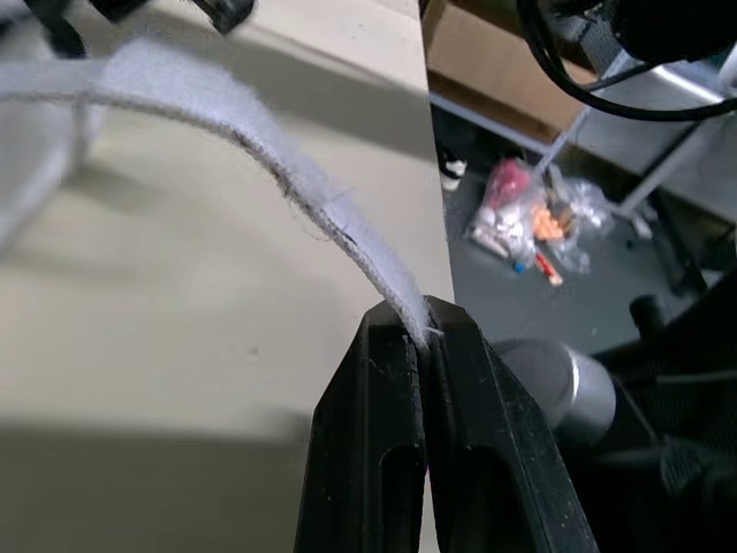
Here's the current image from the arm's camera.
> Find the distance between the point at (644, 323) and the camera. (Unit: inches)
20.1 inches
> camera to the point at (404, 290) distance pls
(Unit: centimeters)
7.6 centimeters
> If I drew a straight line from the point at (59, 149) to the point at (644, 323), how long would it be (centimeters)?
56.1 centimeters
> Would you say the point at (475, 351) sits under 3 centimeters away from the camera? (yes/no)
No
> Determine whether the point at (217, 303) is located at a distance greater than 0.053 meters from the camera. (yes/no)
Yes
